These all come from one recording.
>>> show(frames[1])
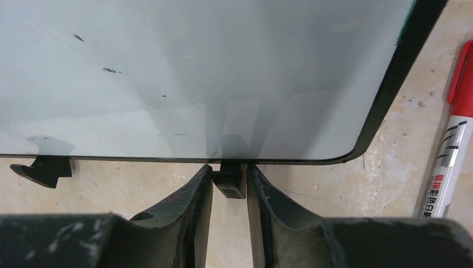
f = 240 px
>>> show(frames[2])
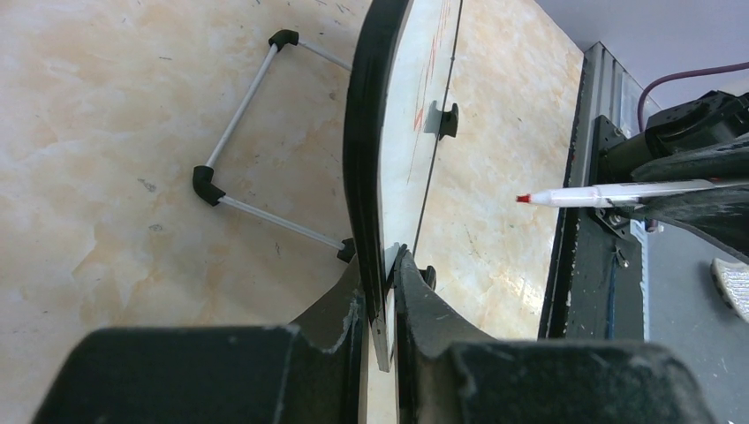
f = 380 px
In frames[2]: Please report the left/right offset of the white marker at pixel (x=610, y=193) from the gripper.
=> Maybe 9.8 centimeters right.
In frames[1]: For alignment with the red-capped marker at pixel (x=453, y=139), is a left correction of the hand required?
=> no
